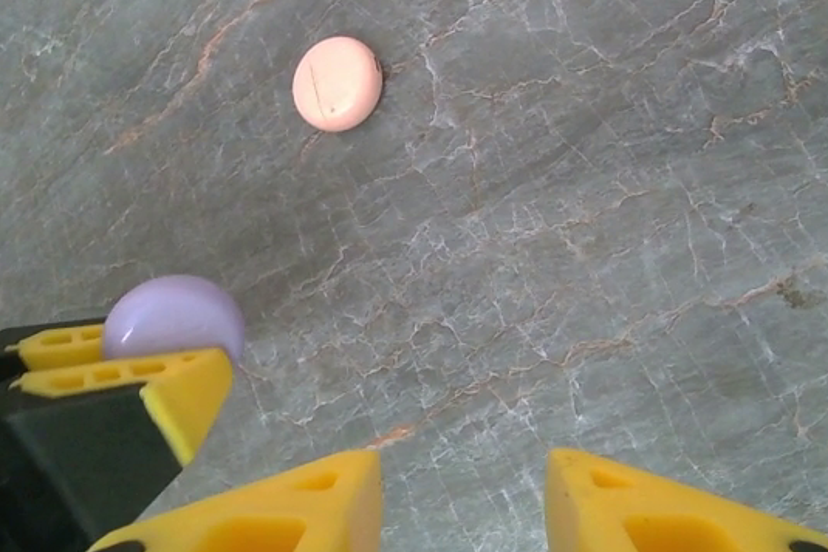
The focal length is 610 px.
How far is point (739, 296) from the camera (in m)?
0.237
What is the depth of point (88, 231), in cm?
40.1
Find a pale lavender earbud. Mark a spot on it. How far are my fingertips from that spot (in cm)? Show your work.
Where the fingertips would meet: at (463, 475), depth ~ 9.3 cm
Pale lavender earbud: at (181, 311), depth ~ 22.1 cm
Forward = object depth - fingertip depth = 22.1 - 9.3 = 12.8 cm
Right of the fingertips ~ -10.3 cm
Down from the fingertips ~ -1.2 cm
Distance = sqrt(forward**2 + right**2 + down**2) = sqrt(12.8**2 + (-10.3)**2 + (-1.2)**2) = 16.5 cm
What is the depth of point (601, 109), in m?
0.269
